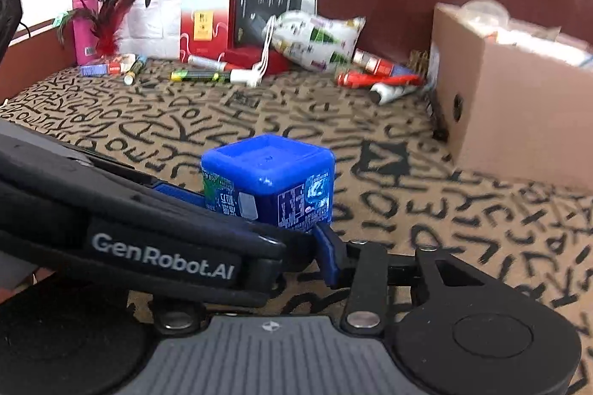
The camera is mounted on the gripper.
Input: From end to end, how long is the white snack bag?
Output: Around 12.4 centimeters
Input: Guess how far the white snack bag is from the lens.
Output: Around 42.9 centimeters
